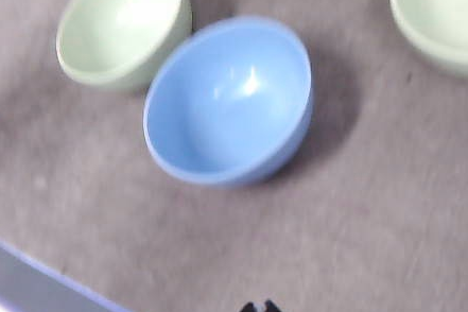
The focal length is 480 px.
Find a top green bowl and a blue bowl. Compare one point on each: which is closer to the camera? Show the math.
Top green bowl: pixel (130, 16), depth ≈ 48.7 cm
Blue bowl: pixel (228, 104), depth ≈ 41.5 cm
Depths: 41.5 < 48.7
Closer to the camera: blue bowl
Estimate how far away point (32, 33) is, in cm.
57.3
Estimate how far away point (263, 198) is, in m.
0.38
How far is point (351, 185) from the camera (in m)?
0.35
